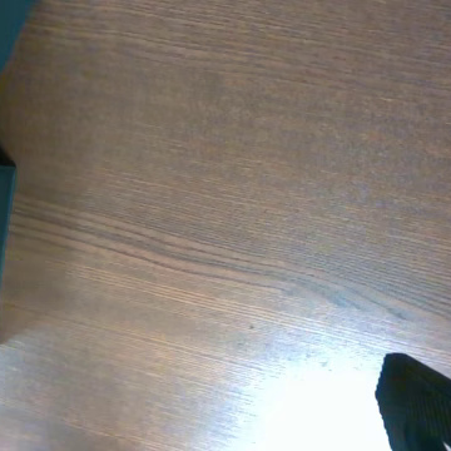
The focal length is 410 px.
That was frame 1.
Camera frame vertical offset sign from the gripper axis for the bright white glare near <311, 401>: down
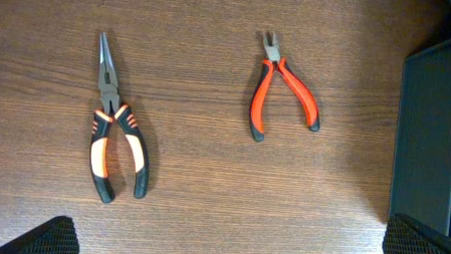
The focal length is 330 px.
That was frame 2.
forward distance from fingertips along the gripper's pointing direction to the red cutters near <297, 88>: 0.24 m
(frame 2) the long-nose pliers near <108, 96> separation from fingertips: 0.26 m
